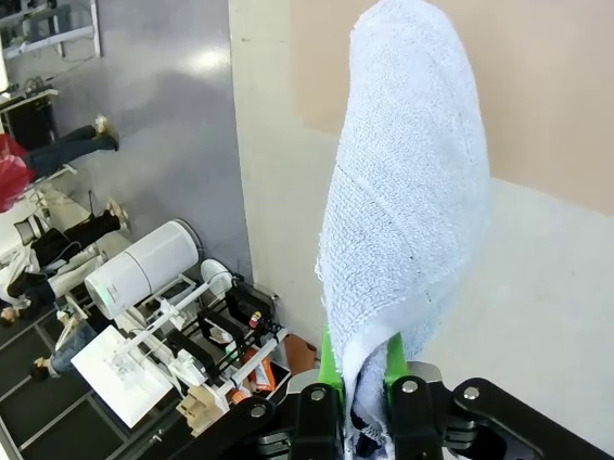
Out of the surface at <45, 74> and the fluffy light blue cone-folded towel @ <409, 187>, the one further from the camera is the surface at <45, 74>.
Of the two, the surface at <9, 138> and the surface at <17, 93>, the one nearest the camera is the surface at <9, 138>.
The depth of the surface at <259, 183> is 2.21 m.
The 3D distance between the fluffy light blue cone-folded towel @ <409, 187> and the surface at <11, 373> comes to 5.83 m.
